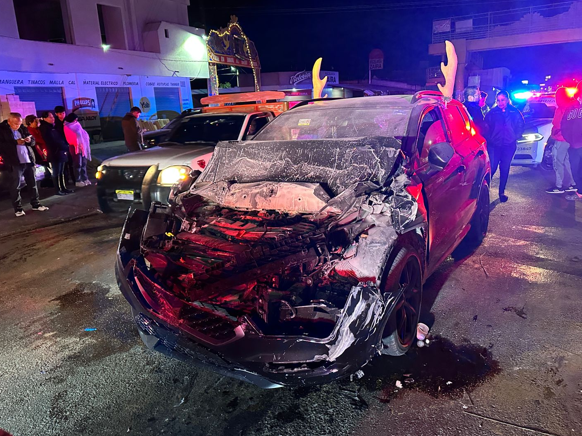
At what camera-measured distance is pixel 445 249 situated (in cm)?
395

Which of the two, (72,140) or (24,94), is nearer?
(72,140)

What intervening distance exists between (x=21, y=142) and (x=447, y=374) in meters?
7.85

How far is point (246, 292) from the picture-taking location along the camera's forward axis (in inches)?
106

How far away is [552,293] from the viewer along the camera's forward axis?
3993 millimetres

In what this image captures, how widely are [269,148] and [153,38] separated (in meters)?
20.9

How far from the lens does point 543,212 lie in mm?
6766

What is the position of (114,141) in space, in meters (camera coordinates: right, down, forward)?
(-8.25, -3.58, 20.28)

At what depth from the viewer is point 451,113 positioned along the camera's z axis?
16.1 ft

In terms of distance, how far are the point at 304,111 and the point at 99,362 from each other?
3317mm

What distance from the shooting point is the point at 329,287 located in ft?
9.20

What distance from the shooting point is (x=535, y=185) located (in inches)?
346

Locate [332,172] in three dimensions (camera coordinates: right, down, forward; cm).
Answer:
(35, -39, 359)

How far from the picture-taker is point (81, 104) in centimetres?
1866

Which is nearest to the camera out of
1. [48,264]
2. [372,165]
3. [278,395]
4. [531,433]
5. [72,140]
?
[531,433]

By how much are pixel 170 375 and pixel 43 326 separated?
5.26 feet

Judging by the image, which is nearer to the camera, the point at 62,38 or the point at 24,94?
the point at 24,94

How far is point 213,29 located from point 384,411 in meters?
22.5

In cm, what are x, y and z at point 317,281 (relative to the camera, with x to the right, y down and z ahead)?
(17, 41, 277)

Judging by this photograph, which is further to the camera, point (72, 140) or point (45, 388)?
point (72, 140)

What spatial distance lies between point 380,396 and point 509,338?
1282mm

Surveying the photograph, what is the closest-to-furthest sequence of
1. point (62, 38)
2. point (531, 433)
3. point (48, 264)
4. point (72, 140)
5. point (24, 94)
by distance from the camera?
1. point (531, 433)
2. point (48, 264)
3. point (72, 140)
4. point (24, 94)
5. point (62, 38)

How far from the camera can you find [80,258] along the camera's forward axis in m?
5.64
